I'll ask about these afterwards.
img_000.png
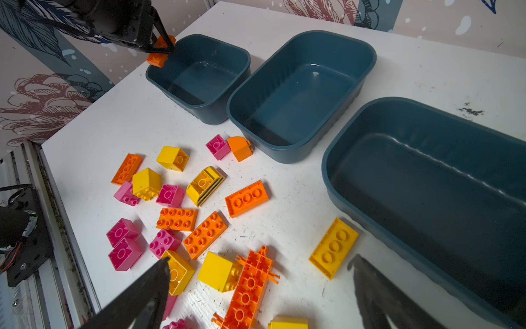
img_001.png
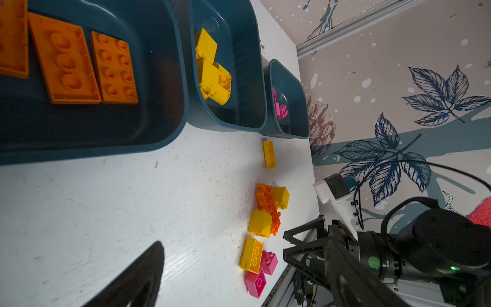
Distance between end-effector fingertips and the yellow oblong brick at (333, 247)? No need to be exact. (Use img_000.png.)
The fingertips are 17 centimetres from the yellow oblong brick at (333, 247).

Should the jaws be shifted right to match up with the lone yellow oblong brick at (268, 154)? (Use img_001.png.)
yes

